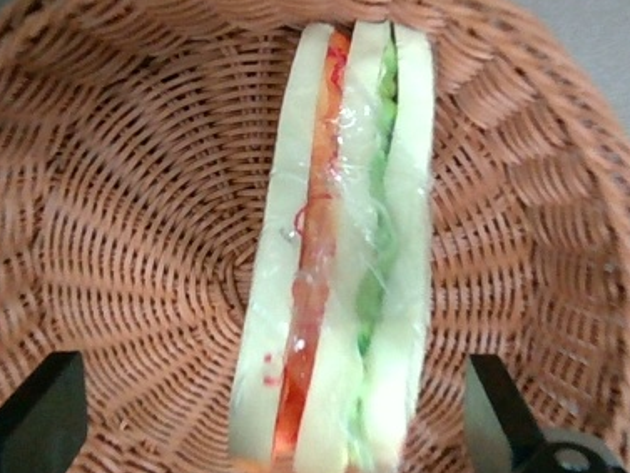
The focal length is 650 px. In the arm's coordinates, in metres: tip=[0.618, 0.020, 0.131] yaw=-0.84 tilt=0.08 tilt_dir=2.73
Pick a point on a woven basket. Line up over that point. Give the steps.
Woven basket: at (81, 183)
Spot straight below the gripper: (287, 337)
Gap right in the image ≈ -0.101 m
Gap up in the image ≈ 0.018 m
Image right, in the arm's axes = (cos(yaw), sin(yaw)) = (cos(-0.84), sin(-0.84)) = (0.667, -0.745)
Image up, in the arm's axes = (-sin(yaw), cos(yaw)) = (0.745, 0.667)
Move = gap right * image right + gap up * image up = -0.101 * (0.667, -0.745) + 0.018 * (0.745, 0.667) = (-0.054, 0.087) m
New position = tip + move = (0.618, 0.020) + (-0.054, 0.087) = (0.564, 0.107) m
Distance to move = sqrt((-0.054)^2 + 0.087^2) = 0.102 m
Already lined up (within 0.02 m)? 0.102 >= 0.02, so no
